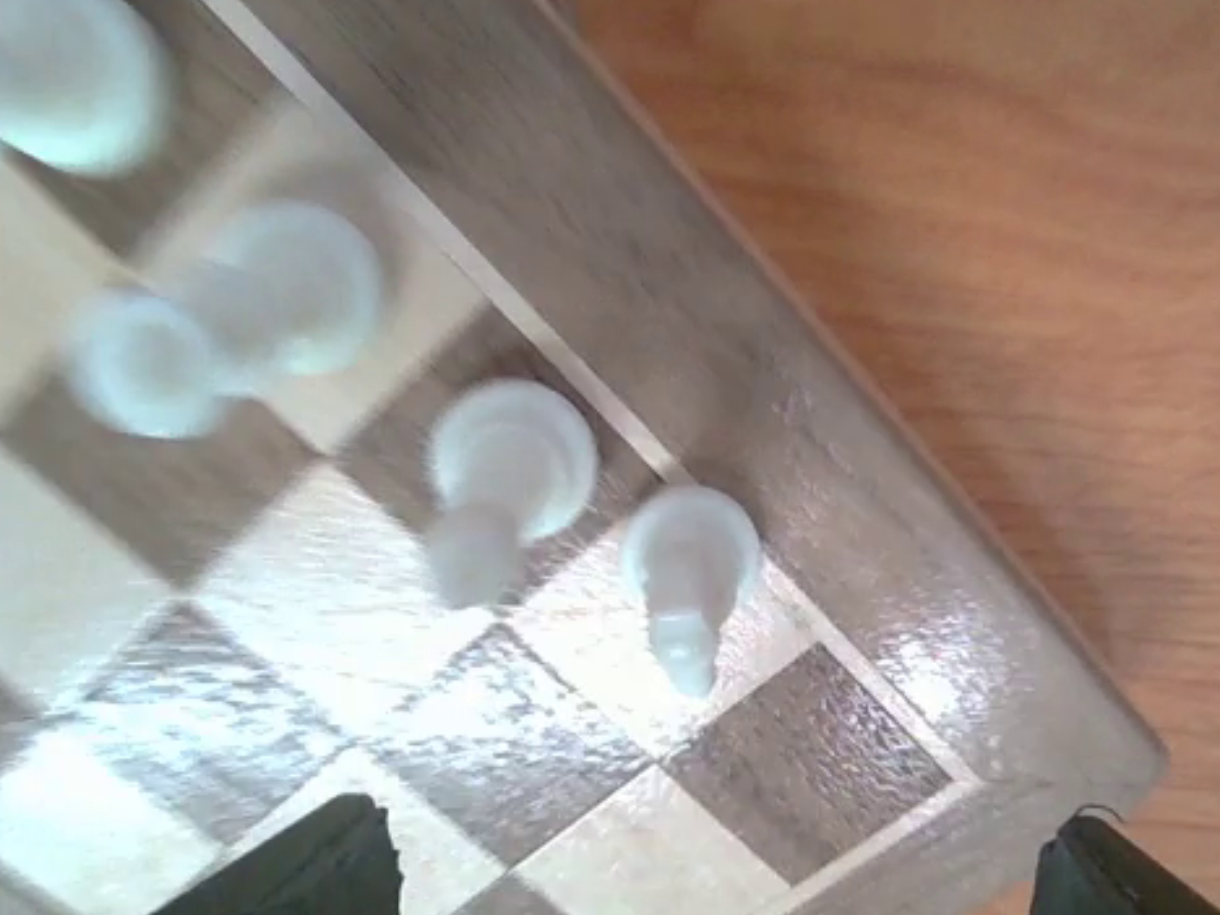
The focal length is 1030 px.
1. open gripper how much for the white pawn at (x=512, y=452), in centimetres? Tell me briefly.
The white pawn at (x=512, y=452) has a width of 1.9 cm.
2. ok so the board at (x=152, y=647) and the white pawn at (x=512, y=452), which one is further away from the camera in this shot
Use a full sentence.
Looking at the board at (x=152, y=647) and the white pawn at (x=512, y=452), the one further back is the board.
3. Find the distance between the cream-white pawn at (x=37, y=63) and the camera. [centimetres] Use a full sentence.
From where the picture was taken, the cream-white pawn at (x=37, y=63) is about 9.7 cm away.
